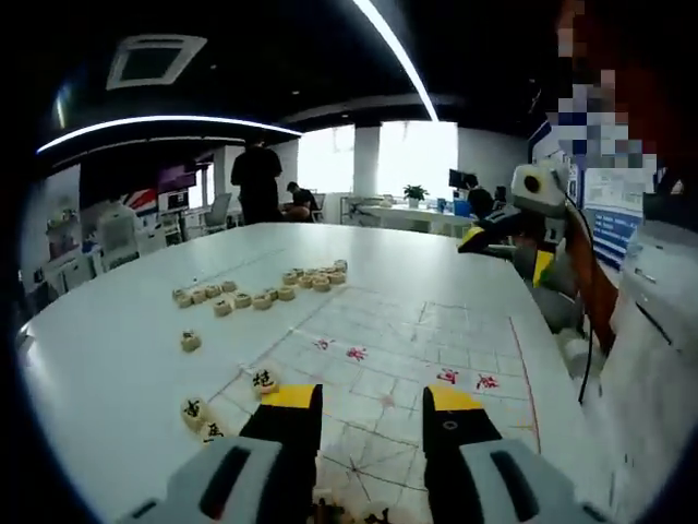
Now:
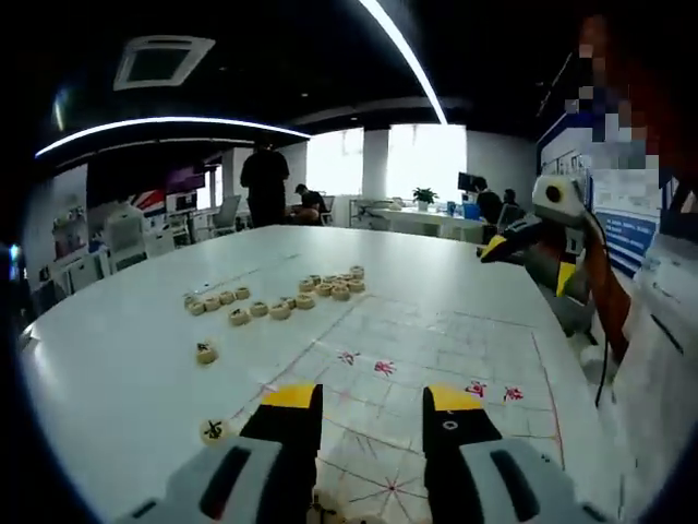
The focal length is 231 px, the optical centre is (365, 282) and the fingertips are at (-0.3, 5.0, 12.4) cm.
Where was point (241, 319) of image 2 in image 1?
[224, 309]
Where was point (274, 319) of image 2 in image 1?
[256, 309]
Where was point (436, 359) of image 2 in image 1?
[411, 347]
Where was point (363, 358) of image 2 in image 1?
[337, 345]
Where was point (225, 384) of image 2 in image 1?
[206, 369]
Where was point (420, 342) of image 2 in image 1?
[396, 330]
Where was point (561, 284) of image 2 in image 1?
[537, 273]
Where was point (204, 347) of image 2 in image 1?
[189, 335]
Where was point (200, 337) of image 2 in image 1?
[186, 327]
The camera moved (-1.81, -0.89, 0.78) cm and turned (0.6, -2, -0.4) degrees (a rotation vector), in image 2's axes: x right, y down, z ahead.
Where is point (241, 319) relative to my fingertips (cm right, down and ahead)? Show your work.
In image 1: (224, 309)
Lens distortion: too large to triangulate
Depth by eye: about 26.0 cm
Right of the camera: about -15.8 cm
Down from the camera: about 4.7 cm
From the fingertips = (right, down, depth) - fingertips = (-15.8, 4.7, 26.0) - (-0.3, 5.0, 12.4) = (-15.5, -0.3, 13.6) cm
Between the fingers? no
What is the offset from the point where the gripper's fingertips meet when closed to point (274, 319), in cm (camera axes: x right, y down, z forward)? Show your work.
In image 1: (256, 309)
Lens distortion: small
Corrected for the turn = (256, 309) rotated by (-0.6, 2, 0.4) degrees = (265, 310)
Parallax in x = 265 - 274 = -9 px, too small to triangulate
Depth by eye: about 27.8 cm
Right of the camera: about -11.8 cm
Down from the camera: about 4.7 cm
From the fingertips = (right, down, depth) - fingertips = (-11.8, 4.7, 27.8) - (-0.3, 5.0, 12.4) = (-11.5, -0.3, 15.4) cm
Between the fingers? no
